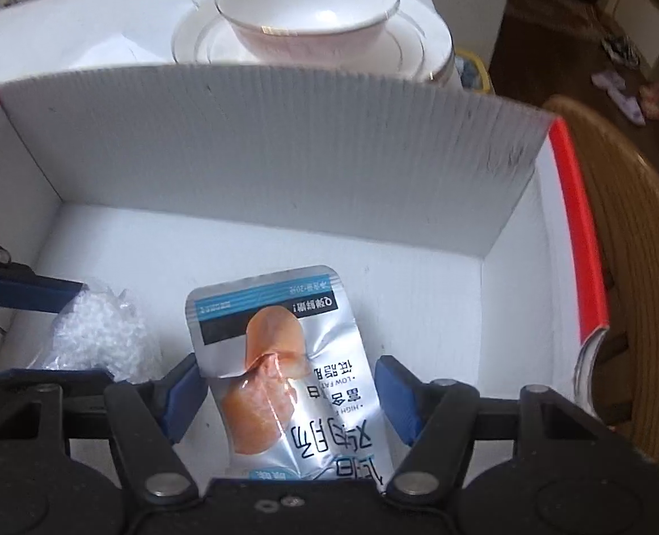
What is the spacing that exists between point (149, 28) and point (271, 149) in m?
0.314

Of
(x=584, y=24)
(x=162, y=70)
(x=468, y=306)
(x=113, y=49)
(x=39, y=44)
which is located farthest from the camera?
(x=584, y=24)

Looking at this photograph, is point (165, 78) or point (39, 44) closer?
point (165, 78)

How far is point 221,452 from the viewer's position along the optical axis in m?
0.181

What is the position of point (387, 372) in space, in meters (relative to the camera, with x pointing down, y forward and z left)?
(0.032, 0.125, -0.018)

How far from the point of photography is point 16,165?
0.193 m

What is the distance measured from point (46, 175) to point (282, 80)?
175 mm

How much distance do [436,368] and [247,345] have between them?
10.5 cm

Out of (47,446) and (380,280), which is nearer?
(47,446)

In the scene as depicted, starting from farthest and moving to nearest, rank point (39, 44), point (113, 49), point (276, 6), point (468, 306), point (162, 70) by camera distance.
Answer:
point (39, 44)
point (113, 49)
point (276, 6)
point (468, 306)
point (162, 70)

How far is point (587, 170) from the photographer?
29.3 cm

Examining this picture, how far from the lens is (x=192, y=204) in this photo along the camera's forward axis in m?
0.233

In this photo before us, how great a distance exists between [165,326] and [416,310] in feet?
0.436

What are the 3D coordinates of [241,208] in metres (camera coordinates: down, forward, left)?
(-0.033, 0.229, 0.049)

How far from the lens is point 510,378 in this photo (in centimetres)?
15.9

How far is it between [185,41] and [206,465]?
280 mm

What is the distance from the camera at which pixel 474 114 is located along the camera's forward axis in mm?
152

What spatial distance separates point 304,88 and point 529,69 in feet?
6.128

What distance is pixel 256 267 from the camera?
0.229 m

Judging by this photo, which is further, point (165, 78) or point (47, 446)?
point (165, 78)

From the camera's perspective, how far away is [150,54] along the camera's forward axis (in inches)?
13.29

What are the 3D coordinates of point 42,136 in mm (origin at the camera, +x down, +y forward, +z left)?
(-75, 190, 161)

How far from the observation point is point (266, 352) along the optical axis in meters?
0.145
